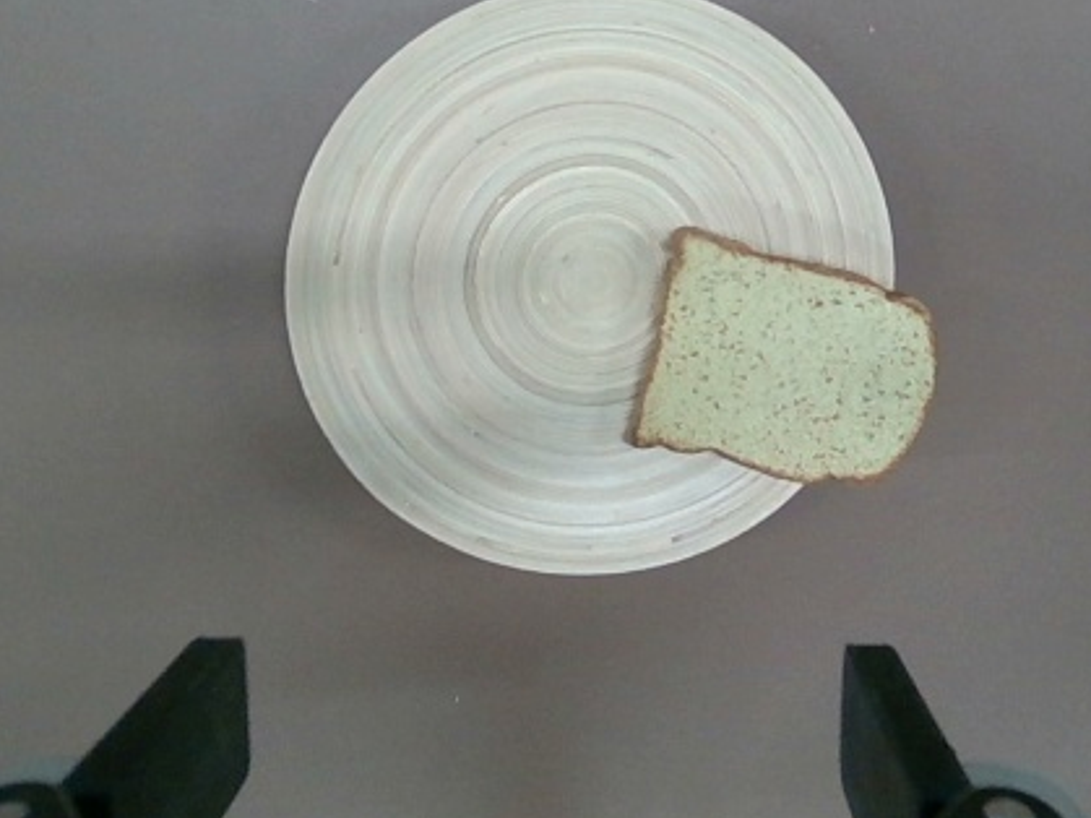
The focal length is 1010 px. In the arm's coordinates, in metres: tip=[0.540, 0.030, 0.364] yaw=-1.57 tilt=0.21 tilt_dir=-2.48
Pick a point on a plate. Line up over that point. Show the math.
Plate: pixel (503, 181)
Where the gripper would land: (496, 230)
Offset right in the image: about 0.005 m
Offset up in the image: about 0.025 m
Image right, in the arm's axes = (cos(yaw), sin(yaw)) = (cos(-1.57), sin(-1.57)) = (0.001, -1.000)
Image up, in the arm's axes = (-sin(yaw), cos(yaw)) = (1.000, 0.001)
Move = offset right * image right + offset up * image up = 0.005 * (0.001, -1.000) + 0.025 * (1.000, 0.001) = (0.025, -0.005) m
New position = tip + move = (0.540, 0.030) + (0.025, -0.005) = (0.565, 0.025) m
Length of the move = sqrt(0.025^2 + (-0.005)^2) = 0.025 m
Lined up already (within 0.02 m)? 0.025 >= 0.02, so no
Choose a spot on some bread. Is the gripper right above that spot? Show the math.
Bread: pixel (792, 368)
Where the gripper would land: (496, 230)
Offset right in the image: about 0.143 m
Offset up in the image: about -0.069 m
Image right, in the arm's axes = (cos(yaw), sin(yaw)) = (cos(-1.57), sin(-1.57)) = (0.001, -1.000)
Image up, in the arm's axes = (-sin(yaw), cos(yaw)) = (1.000, 0.001)
Move = offset right * image right + offset up * image up = 0.143 * (0.001, -1.000) + (-0.069) * (1.000, 0.001) = (-0.069, -0.143) m
New position = tip + move = (0.540, 0.030) + (-0.069, -0.143) = (0.471, -0.113) m
Length of the move = sqrt((-0.069)^2 + (-0.143)^2) = 0.159 m
Lined up (within 0.02 m)? 0.159 >= 0.02, so no
